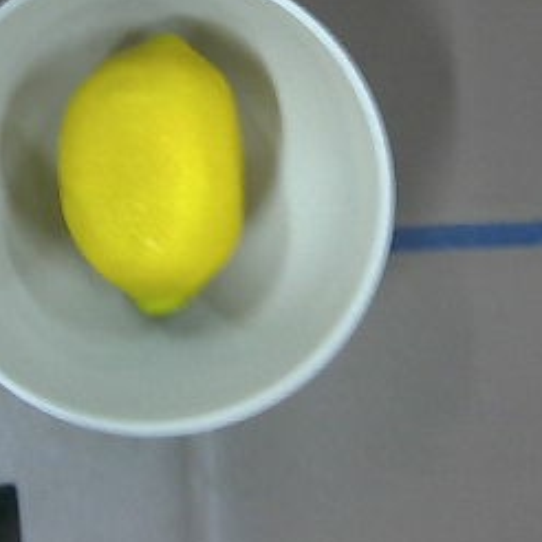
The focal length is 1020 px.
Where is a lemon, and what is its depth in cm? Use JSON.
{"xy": [148, 137], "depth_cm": 33.6}
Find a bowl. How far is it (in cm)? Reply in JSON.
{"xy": [56, 335], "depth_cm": 35.9}
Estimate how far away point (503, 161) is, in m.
0.383
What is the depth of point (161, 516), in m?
0.400
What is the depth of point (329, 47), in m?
0.315
